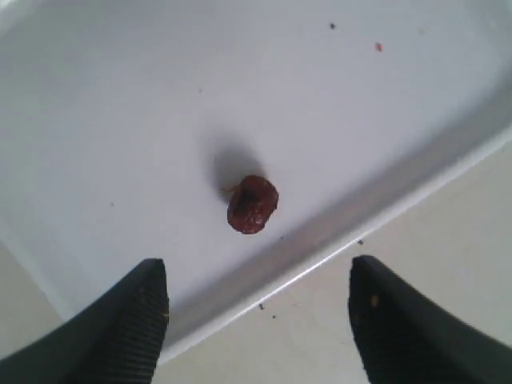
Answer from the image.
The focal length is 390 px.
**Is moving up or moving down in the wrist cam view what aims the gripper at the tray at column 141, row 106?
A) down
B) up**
B) up

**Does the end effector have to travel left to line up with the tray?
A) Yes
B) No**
A) Yes

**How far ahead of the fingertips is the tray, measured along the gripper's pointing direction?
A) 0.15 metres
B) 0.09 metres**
B) 0.09 metres

